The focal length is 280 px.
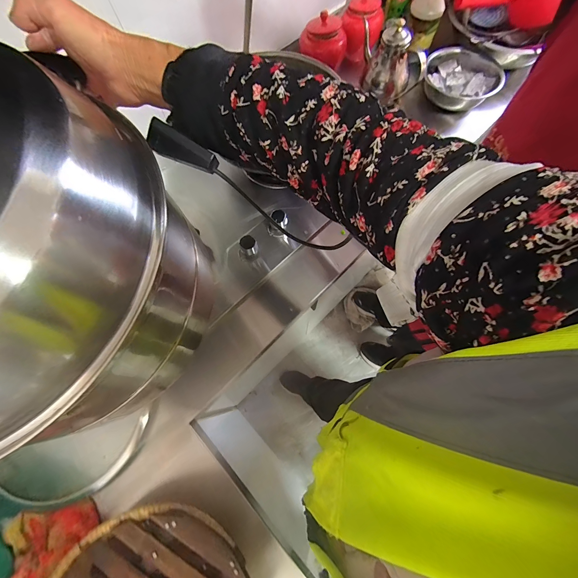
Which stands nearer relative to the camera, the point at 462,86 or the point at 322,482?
the point at 322,482

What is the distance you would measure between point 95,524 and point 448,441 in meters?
0.605

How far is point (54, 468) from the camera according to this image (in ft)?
1.689

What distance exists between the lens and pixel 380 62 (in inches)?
28.79

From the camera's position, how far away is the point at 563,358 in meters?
0.108

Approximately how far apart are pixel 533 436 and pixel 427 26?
1139mm

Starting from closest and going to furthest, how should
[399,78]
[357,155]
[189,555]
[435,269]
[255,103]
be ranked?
[435,269] → [357,155] → [255,103] → [189,555] → [399,78]

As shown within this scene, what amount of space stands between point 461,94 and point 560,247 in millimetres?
969

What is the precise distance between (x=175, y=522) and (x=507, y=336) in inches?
18.61

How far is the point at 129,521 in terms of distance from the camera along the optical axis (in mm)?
393

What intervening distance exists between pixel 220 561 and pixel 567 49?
72.9cm

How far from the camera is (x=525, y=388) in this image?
0.389 feet

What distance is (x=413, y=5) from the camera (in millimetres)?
820

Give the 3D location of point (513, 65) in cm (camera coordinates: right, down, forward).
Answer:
(65.6, -65.3, 81.1)

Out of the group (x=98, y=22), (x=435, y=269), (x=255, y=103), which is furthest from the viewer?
(x=98, y=22)

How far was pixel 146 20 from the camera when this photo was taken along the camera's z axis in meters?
0.647

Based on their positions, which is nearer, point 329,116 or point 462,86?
point 329,116

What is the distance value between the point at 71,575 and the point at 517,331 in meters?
0.603

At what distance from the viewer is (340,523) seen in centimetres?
22.6

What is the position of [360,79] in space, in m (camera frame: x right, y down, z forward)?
(0.207, -0.603, 0.800)

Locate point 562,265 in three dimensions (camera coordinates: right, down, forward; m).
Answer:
(0.103, -0.009, 0.105)

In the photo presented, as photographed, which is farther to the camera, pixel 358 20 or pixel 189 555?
pixel 358 20

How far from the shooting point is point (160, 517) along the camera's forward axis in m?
0.388
